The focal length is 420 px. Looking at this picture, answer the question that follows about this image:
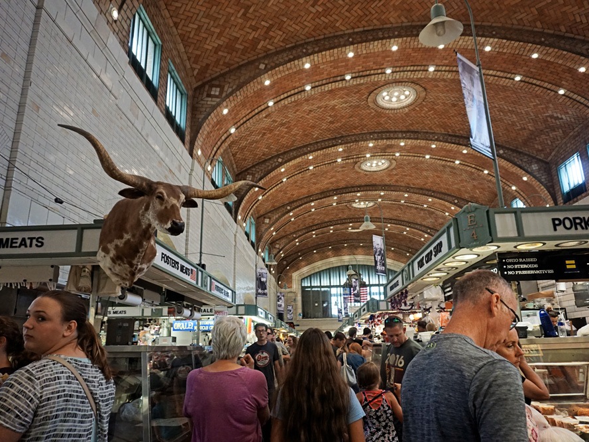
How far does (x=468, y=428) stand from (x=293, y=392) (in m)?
1.23

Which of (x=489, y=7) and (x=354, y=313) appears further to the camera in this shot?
(x=354, y=313)

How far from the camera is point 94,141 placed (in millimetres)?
3181

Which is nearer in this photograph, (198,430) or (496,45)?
(198,430)

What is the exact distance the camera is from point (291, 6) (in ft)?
33.3

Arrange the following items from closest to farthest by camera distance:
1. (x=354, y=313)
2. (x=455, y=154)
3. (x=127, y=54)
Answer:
1. (x=127, y=54)
2. (x=455, y=154)
3. (x=354, y=313)

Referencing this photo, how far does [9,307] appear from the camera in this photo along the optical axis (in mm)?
4545

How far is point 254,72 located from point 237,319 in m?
10.1

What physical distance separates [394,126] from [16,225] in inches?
582

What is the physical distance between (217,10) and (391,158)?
1223 cm

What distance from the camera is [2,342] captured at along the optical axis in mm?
2161

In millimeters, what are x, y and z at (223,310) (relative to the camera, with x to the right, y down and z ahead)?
(-1940, 2448, 11455)

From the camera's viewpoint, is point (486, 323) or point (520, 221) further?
point (520, 221)

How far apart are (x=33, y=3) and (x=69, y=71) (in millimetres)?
886

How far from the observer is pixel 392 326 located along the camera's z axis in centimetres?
430

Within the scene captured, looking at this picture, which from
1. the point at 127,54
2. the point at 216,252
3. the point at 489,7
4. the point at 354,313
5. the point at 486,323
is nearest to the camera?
the point at 486,323

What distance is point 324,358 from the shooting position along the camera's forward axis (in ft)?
7.69

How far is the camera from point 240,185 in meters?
3.71

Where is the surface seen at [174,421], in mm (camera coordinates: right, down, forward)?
(-932, 1555, 3253)

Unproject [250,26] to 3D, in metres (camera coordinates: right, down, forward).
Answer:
(-1.10, -4.87, 10.51)

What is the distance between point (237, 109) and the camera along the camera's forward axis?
12642mm

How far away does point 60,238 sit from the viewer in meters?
3.93

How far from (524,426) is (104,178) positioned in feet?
21.7
